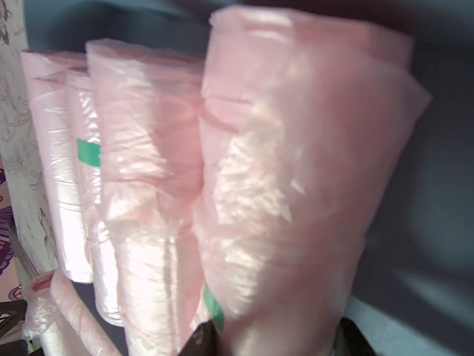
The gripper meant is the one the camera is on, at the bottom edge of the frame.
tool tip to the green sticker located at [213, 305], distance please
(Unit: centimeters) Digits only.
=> 2.8
